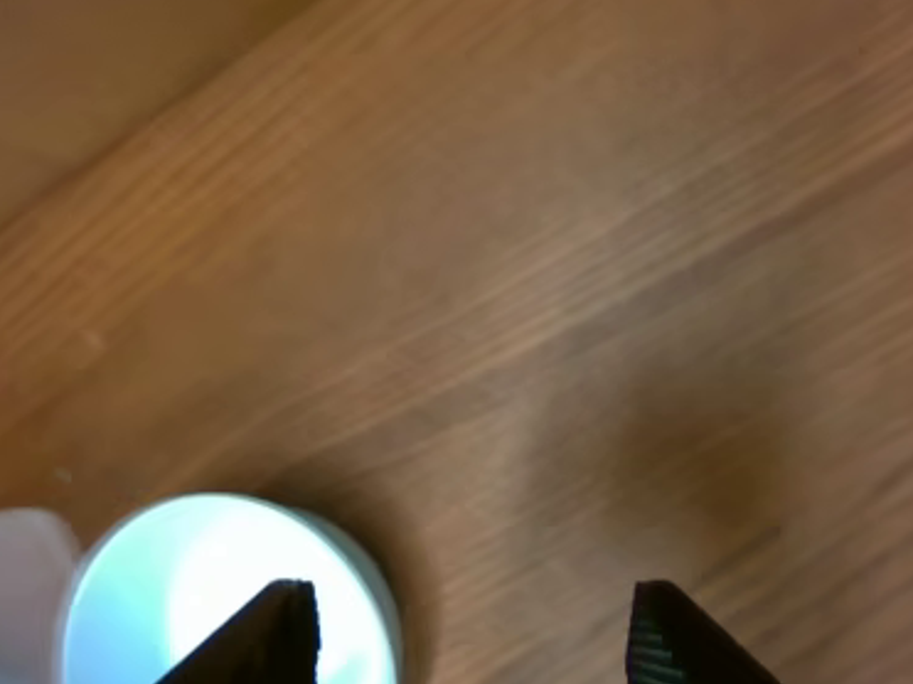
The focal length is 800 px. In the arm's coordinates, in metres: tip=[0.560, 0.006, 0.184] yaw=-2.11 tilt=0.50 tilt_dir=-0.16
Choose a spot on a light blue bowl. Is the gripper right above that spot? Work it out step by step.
Light blue bowl: pixel (205, 547)
Where the gripper would land: (568, 455)
Offset right in the picture ≈ -0.133 m
Offset up in the picture ≈ -0.037 m
Picture right, in the arm's axes = (cos(yaw), sin(yaw)) = (cos(-2.11), sin(-2.11)) = (-0.513, -0.858)
Picture up, in the arm's axes = (-sin(yaw), cos(yaw)) = (0.858, -0.513)
Move = offset right * picture right + offset up * picture up = -0.133 * (-0.513, -0.858) + (-0.037) * (0.858, -0.513) = (0.036, 0.133) m
New position = tip + move = (0.560, 0.006) + (0.036, 0.133) = (0.596, 0.139) m
Distance to move = sqrt(0.036^2 + 0.133^2) = 0.138 m
Lined up (within 0.02 m)? 0.138 >= 0.02, so no
